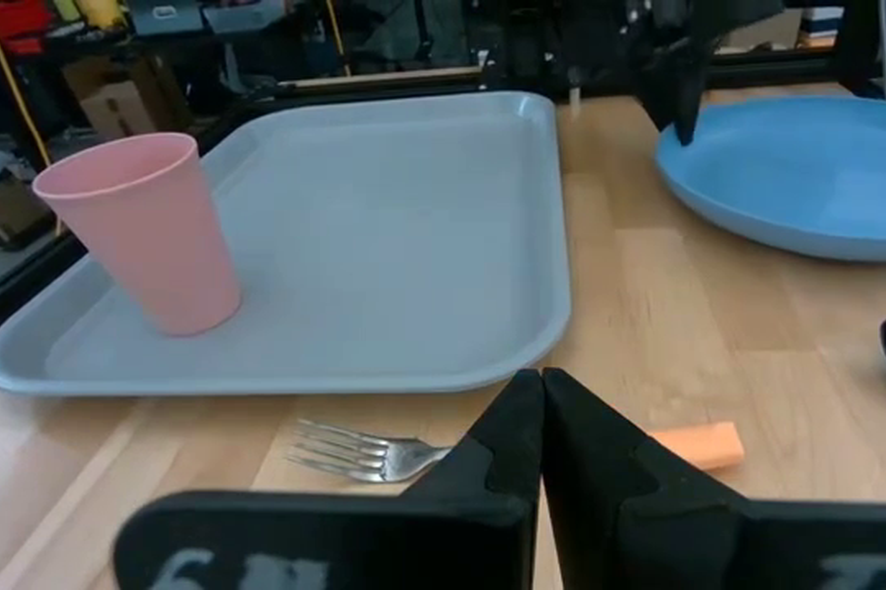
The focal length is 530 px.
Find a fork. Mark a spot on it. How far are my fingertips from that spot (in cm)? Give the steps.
Where the fingertips would meet: at (538, 393), depth: about 11.0 cm
Fork: at (376, 459), depth: about 24.9 cm
Ahead = object depth - fingertip depth = 24.9 - 11.0 = 13.9 cm
Right of the fingertips: about -6.3 cm
Down from the fingertips: about 5.6 cm
Distance = sqrt(ahead^2 + right^2 + down^2) = sqrt(13.9^2 + (-6.3)^2 + 5.6^2) = 16.3 cm
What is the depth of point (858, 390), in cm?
25.3
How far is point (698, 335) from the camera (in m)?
0.293
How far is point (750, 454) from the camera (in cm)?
23.3
